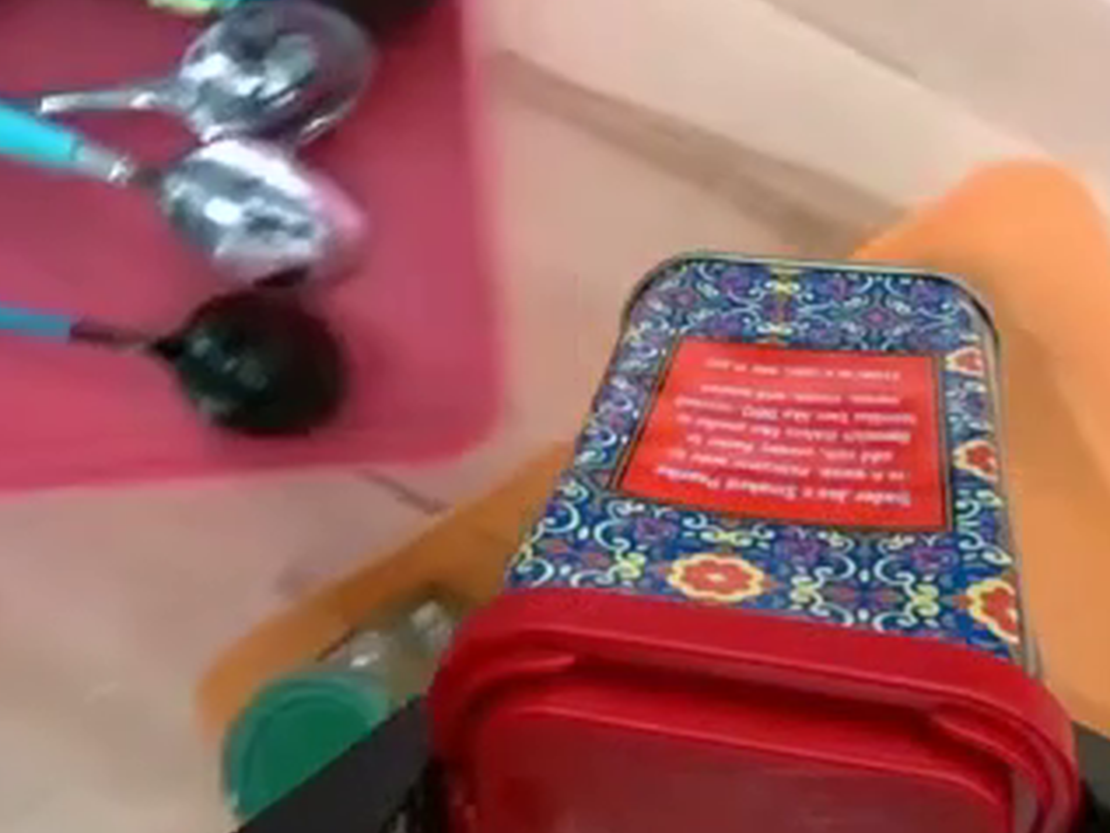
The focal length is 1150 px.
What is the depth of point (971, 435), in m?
0.10
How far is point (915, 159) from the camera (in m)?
0.33
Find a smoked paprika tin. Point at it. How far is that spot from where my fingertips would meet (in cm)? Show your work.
Where the fingertips would meet: pixel (746, 762), depth ≈ 10.9 cm
Smoked paprika tin: pixel (758, 740), depth ≈ 7.5 cm
Ahead = object depth - fingertip depth = 7.5 - 10.9 = -3.4 cm
Right of the fingertips ≈ -0.2 cm
Down from the fingertips ≈ -0.7 cm
Total distance = √(ahead² + right² + down²) = √((-3.4)² + (-0.2)² + (-0.7)²) = 3.5 cm
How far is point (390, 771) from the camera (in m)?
0.09
